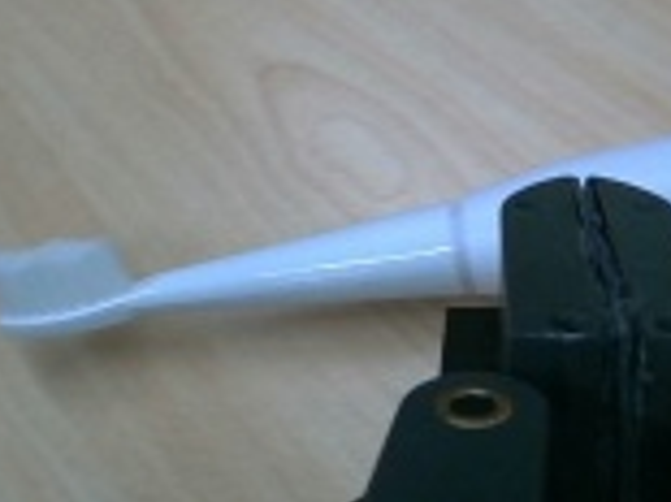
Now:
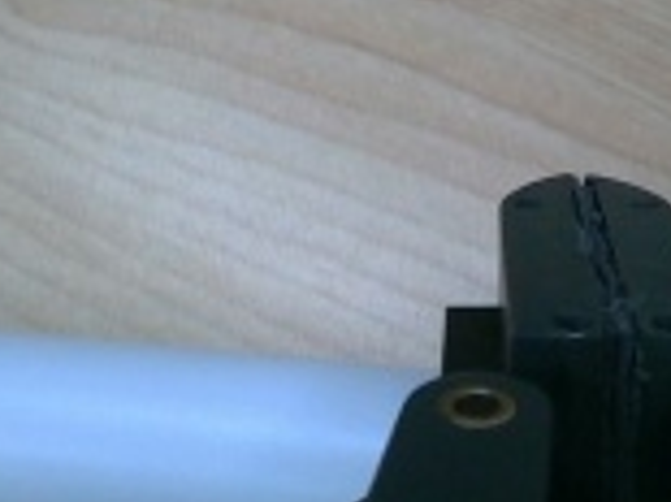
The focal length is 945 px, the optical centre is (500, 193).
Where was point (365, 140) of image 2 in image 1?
out of view
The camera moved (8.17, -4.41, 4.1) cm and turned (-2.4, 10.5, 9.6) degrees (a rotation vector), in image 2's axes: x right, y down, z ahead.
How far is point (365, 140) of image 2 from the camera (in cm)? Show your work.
Same point in image 1: out of view, so can't triangulate
Depth by eye ≈ 14.7 cm
